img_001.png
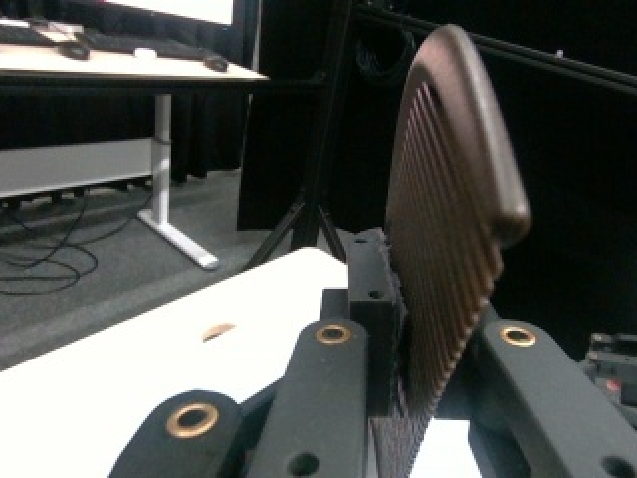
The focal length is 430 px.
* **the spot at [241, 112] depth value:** 8 ft.
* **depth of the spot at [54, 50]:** 4 ft.
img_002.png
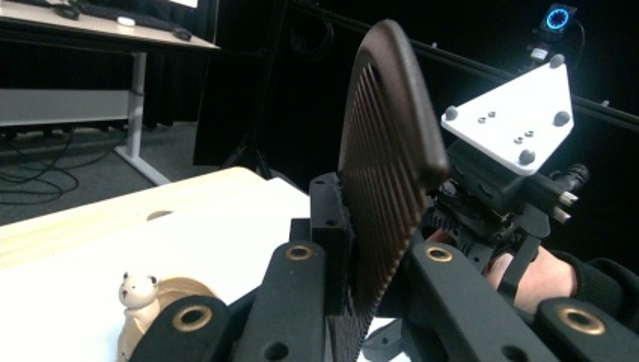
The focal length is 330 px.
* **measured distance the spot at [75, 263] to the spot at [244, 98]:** 4 ft.
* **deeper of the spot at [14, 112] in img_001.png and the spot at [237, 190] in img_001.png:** The spot at [237, 190] in img_001.png.
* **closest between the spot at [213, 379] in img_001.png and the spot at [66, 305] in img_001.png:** The spot at [213, 379] in img_001.png.
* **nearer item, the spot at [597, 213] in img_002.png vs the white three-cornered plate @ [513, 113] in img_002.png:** The white three-cornered plate @ [513, 113] in img_002.png.
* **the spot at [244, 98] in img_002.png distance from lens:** 5 ft.
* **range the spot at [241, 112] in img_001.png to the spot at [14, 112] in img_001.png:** 4 ft.
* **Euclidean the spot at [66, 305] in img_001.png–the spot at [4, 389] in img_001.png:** 4 ft.
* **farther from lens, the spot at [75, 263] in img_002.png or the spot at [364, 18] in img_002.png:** The spot at [364, 18] in img_002.png.
